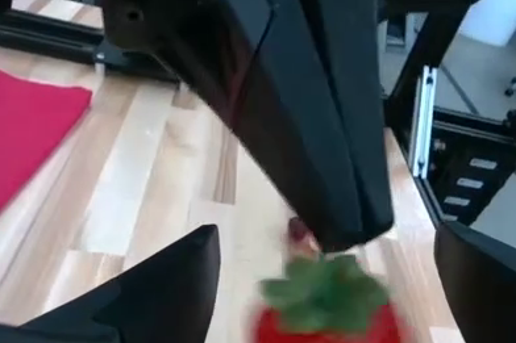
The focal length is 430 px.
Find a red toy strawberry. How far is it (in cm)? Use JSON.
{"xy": [327, 342], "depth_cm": 8.3}
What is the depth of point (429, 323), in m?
0.38
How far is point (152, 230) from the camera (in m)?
0.38
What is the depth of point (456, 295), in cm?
9.5
